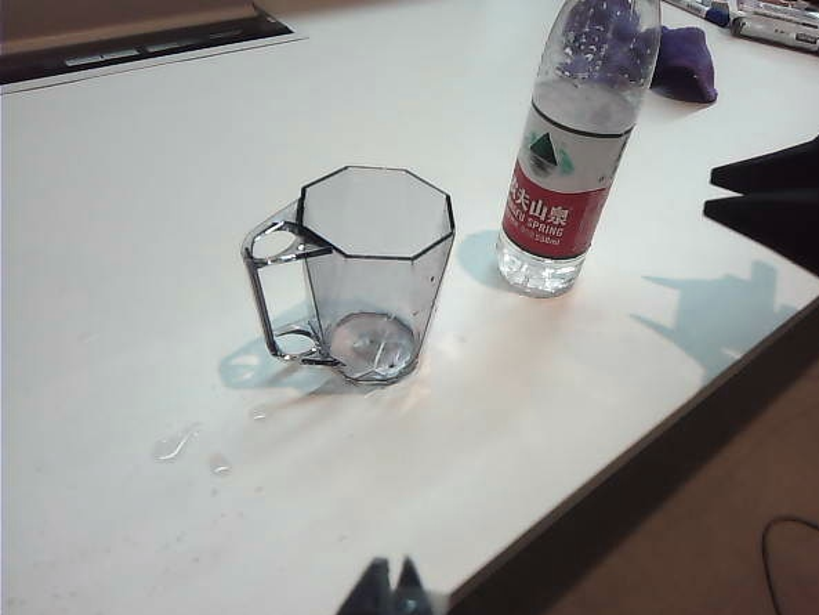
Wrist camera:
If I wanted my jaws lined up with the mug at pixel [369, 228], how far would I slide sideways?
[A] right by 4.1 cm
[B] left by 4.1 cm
[B] left by 4.1 cm
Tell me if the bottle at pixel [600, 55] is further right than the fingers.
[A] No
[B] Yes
[B] Yes
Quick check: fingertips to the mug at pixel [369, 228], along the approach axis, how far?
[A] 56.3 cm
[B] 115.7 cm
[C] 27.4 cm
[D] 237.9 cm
[C] 27.4 cm
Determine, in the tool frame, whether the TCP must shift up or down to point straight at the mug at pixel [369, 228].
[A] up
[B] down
[B] down
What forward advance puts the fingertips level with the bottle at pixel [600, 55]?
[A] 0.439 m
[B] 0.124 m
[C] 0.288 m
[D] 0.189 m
[C] 0.288 m
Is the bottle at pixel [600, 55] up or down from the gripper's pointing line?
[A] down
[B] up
[B] up
